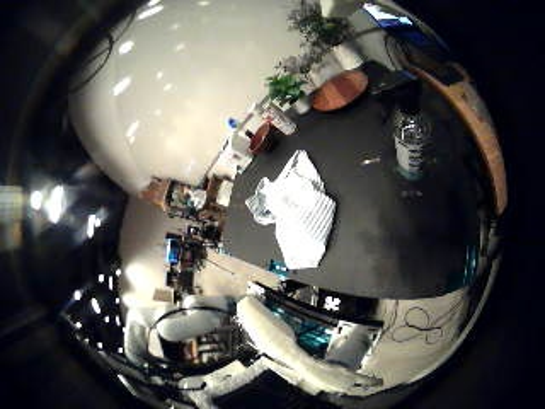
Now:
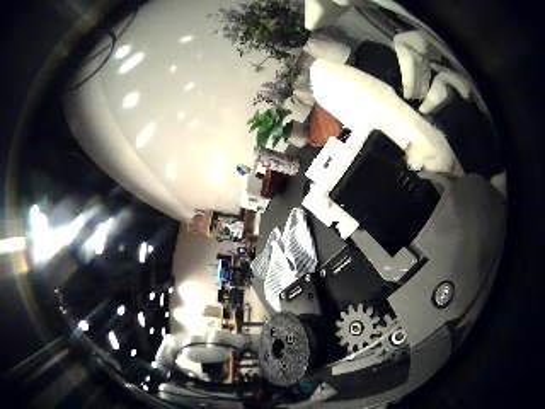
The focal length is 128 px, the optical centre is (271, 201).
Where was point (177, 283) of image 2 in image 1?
[125, 265]
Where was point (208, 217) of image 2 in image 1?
[165, 186]
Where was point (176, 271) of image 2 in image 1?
[122, 251]
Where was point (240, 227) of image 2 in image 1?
[203, 196]
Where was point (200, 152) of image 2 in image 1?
[186, 102]
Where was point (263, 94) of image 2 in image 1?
[283, 64]
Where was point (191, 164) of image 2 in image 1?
[169, 115]
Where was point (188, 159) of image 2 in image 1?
[168, 108]
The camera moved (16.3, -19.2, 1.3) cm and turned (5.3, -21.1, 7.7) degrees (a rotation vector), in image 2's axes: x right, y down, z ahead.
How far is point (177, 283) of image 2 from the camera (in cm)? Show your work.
Match in image 1: (125, 265)
Lens distortion: too large to triangulate
Depth by eye ≈ 431.1 cm
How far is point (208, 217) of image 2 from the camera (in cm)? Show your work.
Match in image 1: (165, 186)
Lens distortion: too large to triangulate
Depth by eye ≈ 250.2 cm
